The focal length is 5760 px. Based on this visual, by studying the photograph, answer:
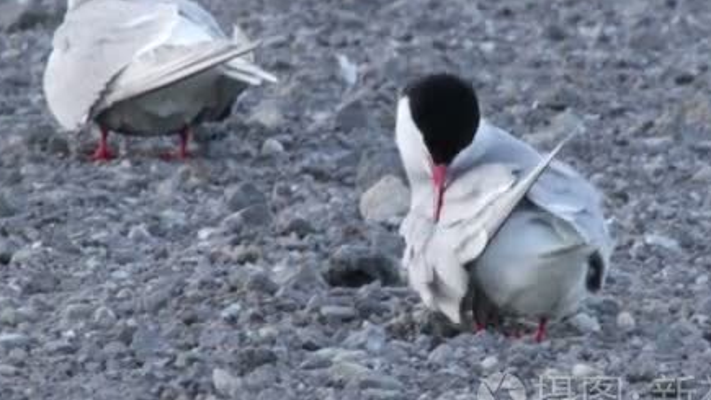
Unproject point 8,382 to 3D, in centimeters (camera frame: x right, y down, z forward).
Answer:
(-78, 41, 1295)

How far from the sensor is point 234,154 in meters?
17.9

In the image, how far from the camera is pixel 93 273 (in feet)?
49.4

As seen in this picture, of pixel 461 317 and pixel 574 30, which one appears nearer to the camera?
pixel 461 317

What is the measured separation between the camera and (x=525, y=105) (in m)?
19.0

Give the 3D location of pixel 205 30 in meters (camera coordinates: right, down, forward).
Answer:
(-0.45, -0.51, 17.33)

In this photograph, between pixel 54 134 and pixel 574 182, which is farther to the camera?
pixel 54 134

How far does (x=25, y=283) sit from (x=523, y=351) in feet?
6.35

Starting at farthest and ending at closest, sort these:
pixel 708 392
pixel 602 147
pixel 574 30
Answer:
pixel 574 30
pixel 602 147
pixel 708 392

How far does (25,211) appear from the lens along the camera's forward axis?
16357mm

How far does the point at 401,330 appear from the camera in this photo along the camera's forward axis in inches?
544

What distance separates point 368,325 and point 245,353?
26.5 inches

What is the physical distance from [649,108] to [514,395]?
6392 mm

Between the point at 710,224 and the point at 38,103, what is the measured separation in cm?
393

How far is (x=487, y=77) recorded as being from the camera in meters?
19.8

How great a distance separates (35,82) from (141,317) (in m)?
5.90

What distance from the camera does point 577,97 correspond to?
1916cm

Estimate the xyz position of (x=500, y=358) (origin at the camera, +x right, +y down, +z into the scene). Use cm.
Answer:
(34, 37, 1328)

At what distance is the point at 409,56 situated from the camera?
20.2 m

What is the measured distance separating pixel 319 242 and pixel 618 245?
0.81m

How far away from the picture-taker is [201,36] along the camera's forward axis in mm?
17107

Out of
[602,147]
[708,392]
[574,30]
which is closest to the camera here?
[708,392]

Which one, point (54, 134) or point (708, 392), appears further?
point (54, 134)
